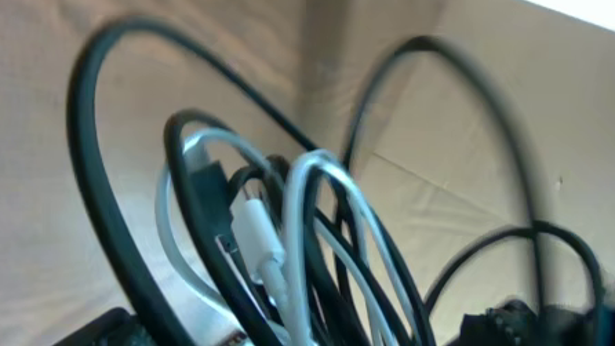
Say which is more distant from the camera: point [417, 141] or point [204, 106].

Point [417, 141].

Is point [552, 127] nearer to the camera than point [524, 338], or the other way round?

Point [524, 338].

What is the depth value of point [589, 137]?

0.878 meters.

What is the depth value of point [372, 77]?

0.721 meters.

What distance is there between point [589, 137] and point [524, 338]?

0.958 meters.

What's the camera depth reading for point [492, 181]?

0.962 meters.

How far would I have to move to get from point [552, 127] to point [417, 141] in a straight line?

0.271 meters.

